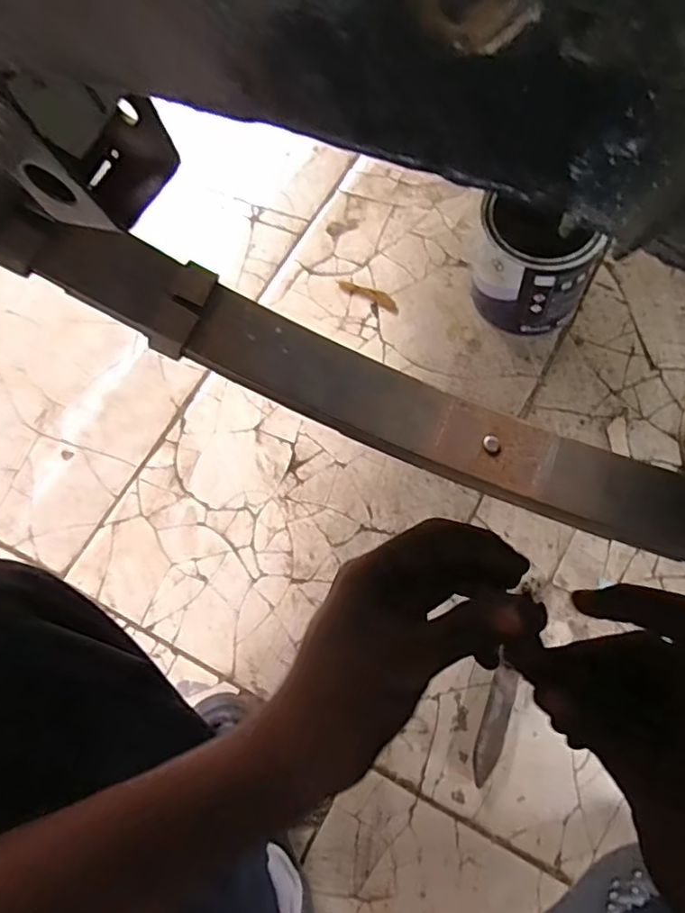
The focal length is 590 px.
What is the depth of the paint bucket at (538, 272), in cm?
75.4
